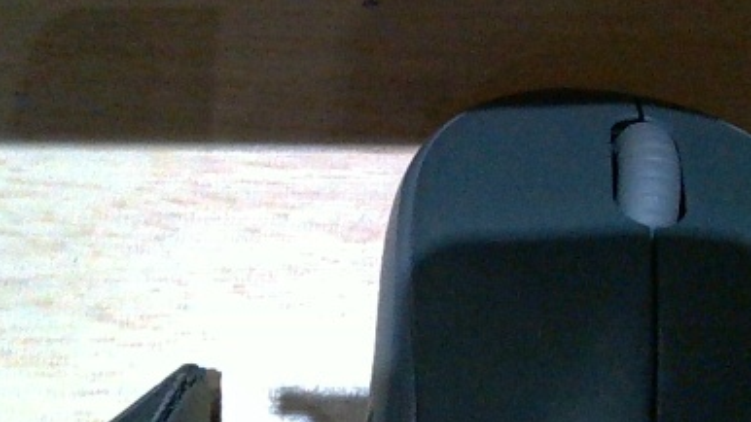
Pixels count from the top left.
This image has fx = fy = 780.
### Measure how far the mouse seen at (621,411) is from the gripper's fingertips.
Around 2.0 cm.

